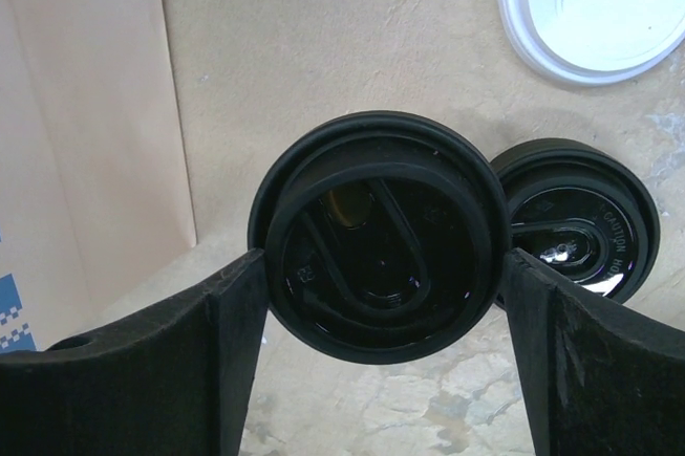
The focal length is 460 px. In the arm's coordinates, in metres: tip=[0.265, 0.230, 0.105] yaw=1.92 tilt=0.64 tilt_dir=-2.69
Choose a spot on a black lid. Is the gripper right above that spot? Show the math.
Black lid: at (379, 236)
Where the gripper would land: (386, 258)
Gap right in the picture: about -0.002 m
Gap up in the picture: about 0.008 m
Picture right, in the arm's axes = (cos(yaw), sin(yaw)) = (cos(1.92), sin(1.92)) = (-0.342, 0.940)
Picture up, in the arm's axes = (-sin(yaw), cos(yaw)) = (-0.940, -0.342)
Move = gap right * picture right + gap up * picture up = -0.002 * (-0.342, 0.940) + 0.008 * (-0.940, -0.342) = (-0.007, -0.005) m
New position = tip + move = (0.265, 0.230) + (-0.007, -0.005) = (0.258, 0.225) m
Distance to move = sqrt((-0.007)^2 + (-0.005)^2) = 0.009 m
Lined up (within 0.02 m)? 0.009 < 0.02, so yes
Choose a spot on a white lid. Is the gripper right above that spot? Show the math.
White lid: at (604, 5)
Where the gripper would land: (386, 258)
Gap right in the picture: about 0.088 m
Gap up in the picture: about 0.089 m
Picture right, in the arm's axes = (cos(yaw), sin(yaw)) = (cos(1.92), sin(1.92)) = (-0.342, 0.940)
Picture up, in the arm's axes = (-sin(yaw), cos(yaw)) = (-0.940, -0.342)
Move = gap right * picture right + gap up * picture up = 0.088 * (-0.342, 0.940) + 0.089 * (-0.940, -0.342) = (-0.114, 0.052) m
New position = tip + move = (0.265, 0.230) + (-0.114, 0.052) = (0.151, 0.282) m
Distance to move = sqrt((-0.114)^2 + 0.052^2) = 0.125 m
Lined up (within 0.02 m)? 0.125 >= 0.02, so no
